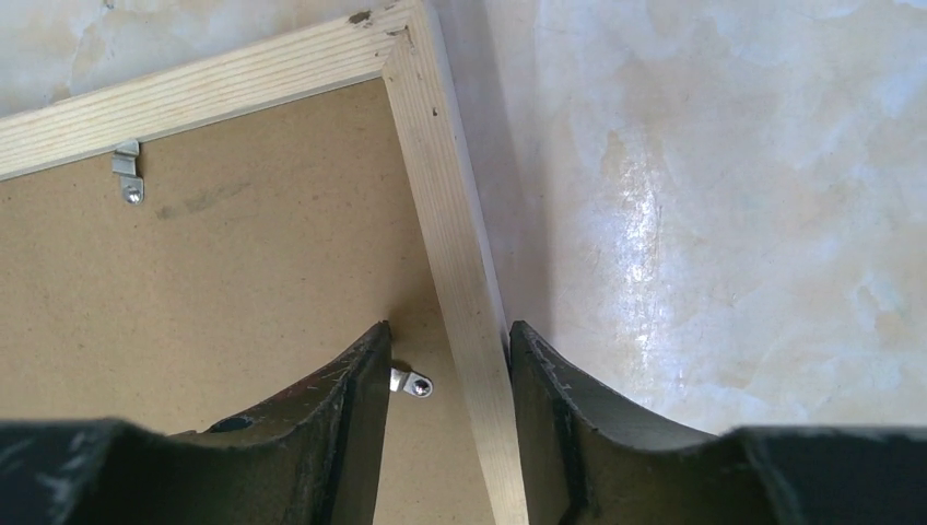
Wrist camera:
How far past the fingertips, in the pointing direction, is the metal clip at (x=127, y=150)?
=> 42 mm
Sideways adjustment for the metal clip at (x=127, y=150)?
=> left by 102 mm
